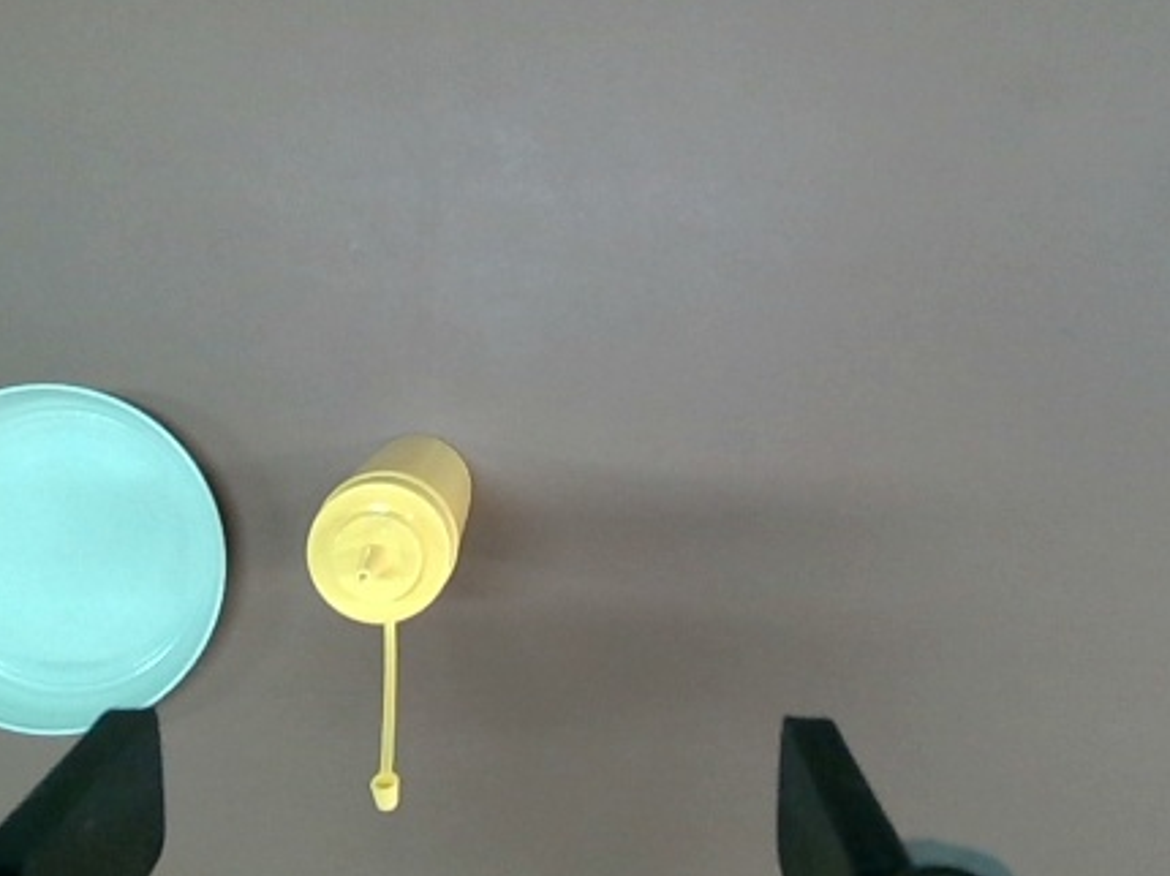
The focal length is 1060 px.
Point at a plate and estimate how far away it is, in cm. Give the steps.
Position in the image: (50, 559)
Endpoints: (48, 384), (48, 733)
Apparent size = 733 - 384 = 349 px
True size ≈ 19.7 cm
Distance = focal length × true size / apparent size = 1060 × 19.7 / 349 = 59.8 cm
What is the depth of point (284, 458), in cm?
60.7
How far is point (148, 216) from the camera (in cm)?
60.2
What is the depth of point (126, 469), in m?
0.599
